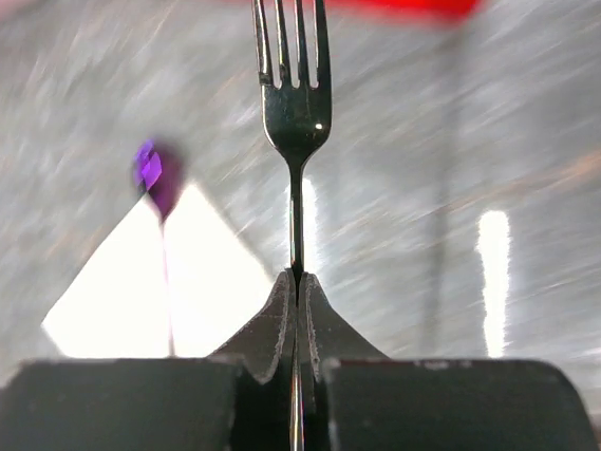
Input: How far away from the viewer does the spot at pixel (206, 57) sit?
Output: 11.0 inches.
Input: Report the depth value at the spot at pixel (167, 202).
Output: 12.2 inches.
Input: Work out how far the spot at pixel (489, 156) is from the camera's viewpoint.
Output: 9.1 inches.
